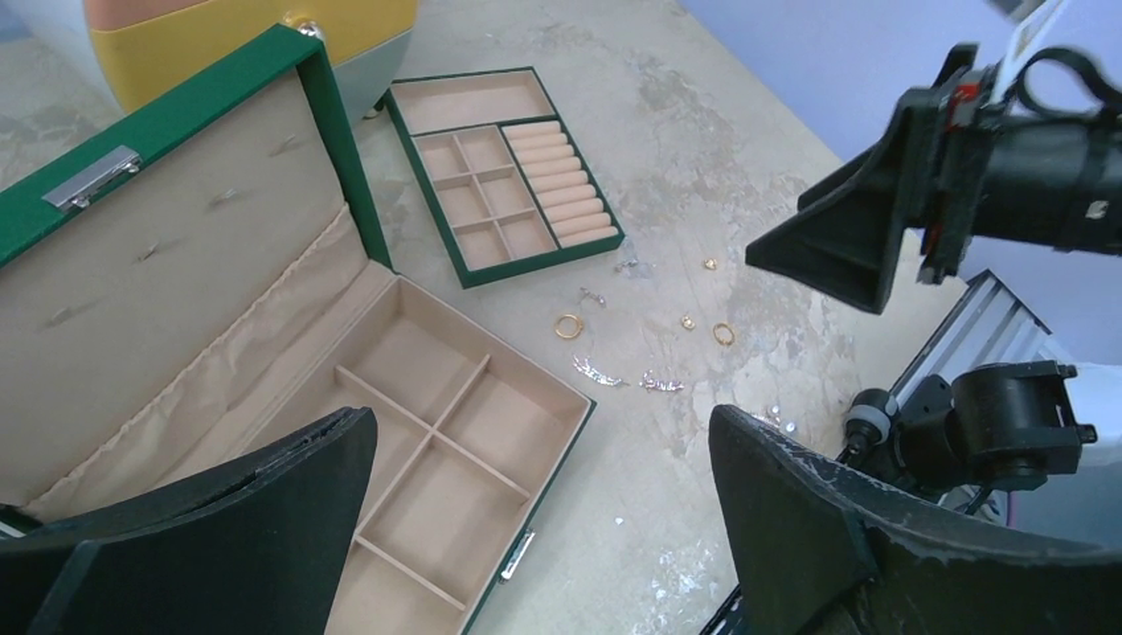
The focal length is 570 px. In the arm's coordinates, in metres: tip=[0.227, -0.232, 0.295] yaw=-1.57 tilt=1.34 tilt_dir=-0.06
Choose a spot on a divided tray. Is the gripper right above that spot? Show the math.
Divided tray: at (520, 208)
Spot straight below the gripper: (447, 550)
Offset right in the image ~ 0.035 m
Offset up in the image ~ 0.295 m
Image right, in the arm's axes = (cos(yaw), sin(yaw)) = (cos(-1.57), sin(-1.57)) = (0.001, -1.000)
Image up, in the arm's axes = (-sin(yaw), cos(yaw)) = (1.000, 0.001)
Move = offset right * image right + offset up * image up = 0.035 * (0.001, -1.000) + 0.295 * (1.000, 0.001) = (0.295, -0.035) m
New position = tip + move = (0.227, -0.232) + (0.295, -0.035) = (0.522, -0.267) m
Length of the move = sqrt(0.295**2 + (-0.035)**2) = 0.297 m
Lined up (within 0.02 m)? 0.297 >= 0.02, so no
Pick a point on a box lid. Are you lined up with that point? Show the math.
Box lid: at (138, 263)
Spot straight below the gripper: (447, 550)
Offset right in the image ~ -0.155 m
Offset up in the image ~ 0.087 m
Image right, in the arm's axes = (cos(yaw), sin(yaw)) = (cos(-1.57), sin(-1.57)) = (0.001, -1.000)
Image up, in the arm's axes = (-sin(yaw), cos(yaw)) = (1.000, 0.001)
Move = offset right * image right + offset up * image up = -0.155 * (0.001, -1.000) + 0.087 * (1.000, 0.001) = (0.087, 0.155) m
New position = tip + move = (0.227, -0.232) + (0.087, 0.155) = (0.314, -0.077) m
Length of the move = sqrt(0.087**2 + 0.155**2) = 0.178 m
Lined up (within 0.02 m)? 0.178 >= 0.02, so no
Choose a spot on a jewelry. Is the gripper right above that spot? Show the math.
Jewelry: at (566, 318)
Spot straight below the gripper: (447, 550)
Offset right in the image ~ 0.082 m
Offset up in the image ~ 0.191 m
Image right, in the arm's axes = (cos(yaw), sin(yaw)) = (cos(-1.57), sin(-1.57)) = (0.001, -1.000)
Image up, in the arm's axes = (-sin(yaw), cos(yaw)) = (1.000, 0.001)
Move = offset right * image right + offset up * image up = 0.082 * (0.001, -1.000) + 0.191 * (1.000, 0.001) = (0.191, -0.082) m
New position = tip + move = (0.227, -0.232) + (0.191, -0.082) = (0.418, -0.314) m
Length of the move = sqrt(0.191**2 + (-0.082)**2) = 0.208 m
Lined up (within 0.02 m)? 0.208 >= 0.02, so no
